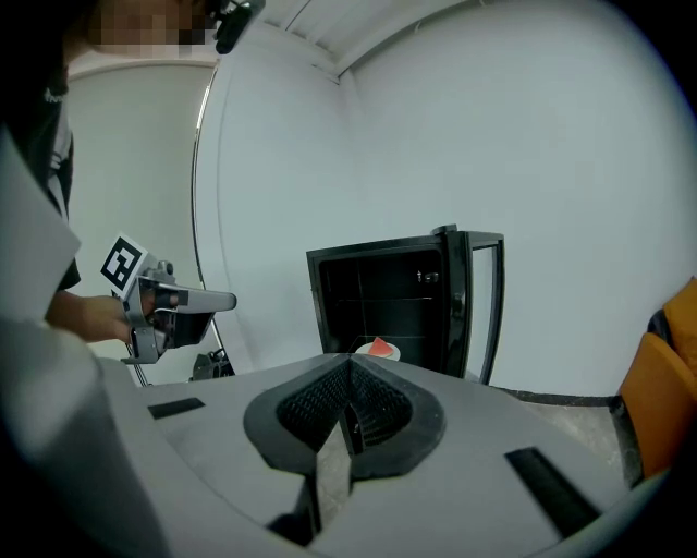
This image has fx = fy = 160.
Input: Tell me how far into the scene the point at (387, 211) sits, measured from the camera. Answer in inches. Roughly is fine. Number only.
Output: 41
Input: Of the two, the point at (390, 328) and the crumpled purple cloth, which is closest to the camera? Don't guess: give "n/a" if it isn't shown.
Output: n/a
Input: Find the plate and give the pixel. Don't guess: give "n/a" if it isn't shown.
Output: (393, 354)
